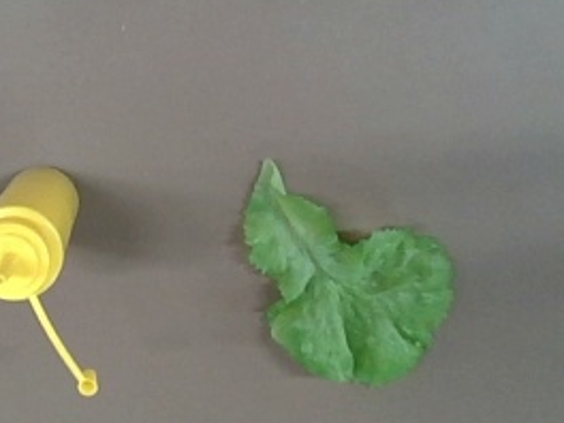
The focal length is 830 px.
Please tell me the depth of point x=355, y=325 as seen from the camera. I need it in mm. Around 568 millimetres
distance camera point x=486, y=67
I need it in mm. Around 553 millimetres
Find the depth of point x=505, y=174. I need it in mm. Around 572 millimetres
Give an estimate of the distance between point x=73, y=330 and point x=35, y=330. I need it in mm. Around 26 millimetres
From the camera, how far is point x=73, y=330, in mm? Around 544 millimetres
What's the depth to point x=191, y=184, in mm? Around 536 millimetres
